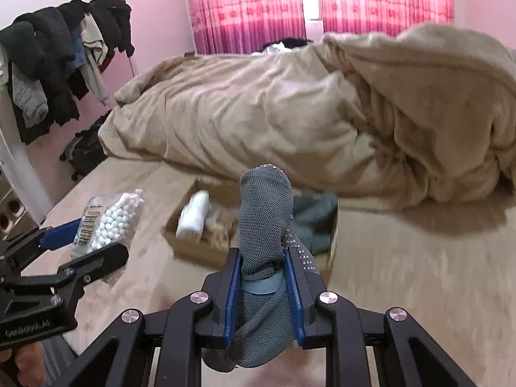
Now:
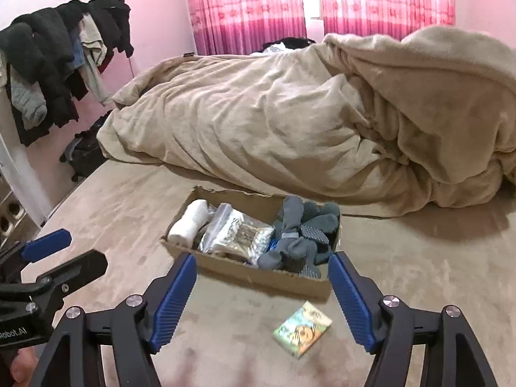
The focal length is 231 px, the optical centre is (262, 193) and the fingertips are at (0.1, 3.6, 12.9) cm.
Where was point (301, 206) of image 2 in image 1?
[295, 197]
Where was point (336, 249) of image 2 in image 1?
[333, 240]
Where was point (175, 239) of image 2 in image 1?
[184, 233]
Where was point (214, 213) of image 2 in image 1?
[214, 206]
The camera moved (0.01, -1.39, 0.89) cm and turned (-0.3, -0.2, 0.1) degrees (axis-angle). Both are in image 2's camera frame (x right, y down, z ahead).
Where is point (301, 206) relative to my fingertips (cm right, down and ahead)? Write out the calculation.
Same point in image 1: (295, 197)
Lens distortion: small
Without the rotation = (295, 197) rotated by (0.3, 0.2, -0.1) degrees = (296, 196)
Parallax in y = 196 - 206 = -10 px
Pixels from centre = 196 - 193 = 3 px
Depth = (focal length * move down - pixels from centre * move ahead) / parallax = (231 * (-1.39) - 3 * 0.89) / (-10) = (-321.09 - 2.67) / (-10) = -323.76 / (-10) = 32.4 cm
Right of the camera = (x - centre x) * depth / focal length = (301 - 262) * 32.4 / 231 = 5.5 cm
Down from the camera = (y - centre y) * depth / focal length = (206 - 193) * 32.4 / 231 = 1.8 cm
Offset = (right, down, depth) - fingertips = (5.5, 1.8, 32.4) - (0.1, 3.6, 12.9) = (5.4, -1.8, 19.5) cm
Between the fingers? no
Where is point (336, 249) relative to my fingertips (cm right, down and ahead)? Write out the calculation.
Same point in image 1: (333, 240)
Lens distortion: too large to triangulate
Depth ≈ 28.5 cm
Right of the camera ≈ 9.6 cm
Down from the camera ≈ 7.3 cm
Offset = (right, down, depth) - fingertips = (9.6, 7.3, 28.5) - (0.1, 3.6, 12.9) = (9.5, 3.7, 15.6) cm
Between the fingers? no
